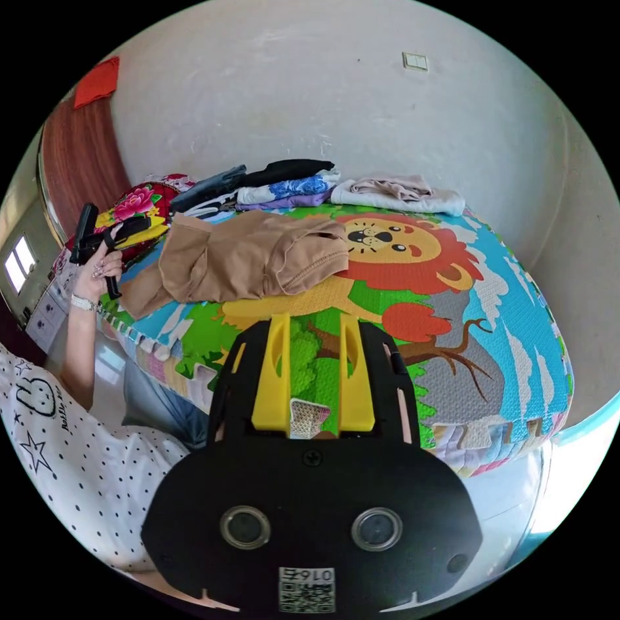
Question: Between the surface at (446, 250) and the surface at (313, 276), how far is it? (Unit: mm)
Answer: 331

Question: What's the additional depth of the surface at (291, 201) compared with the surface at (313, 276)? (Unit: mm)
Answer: 339

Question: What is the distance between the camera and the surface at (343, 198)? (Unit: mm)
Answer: 597

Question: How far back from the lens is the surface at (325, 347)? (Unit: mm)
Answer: 236

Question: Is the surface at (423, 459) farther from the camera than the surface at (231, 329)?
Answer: No

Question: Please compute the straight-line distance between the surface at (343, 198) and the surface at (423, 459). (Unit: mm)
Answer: 722

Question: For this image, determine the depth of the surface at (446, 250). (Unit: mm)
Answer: 353

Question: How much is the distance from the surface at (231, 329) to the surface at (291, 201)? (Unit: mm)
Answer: 576

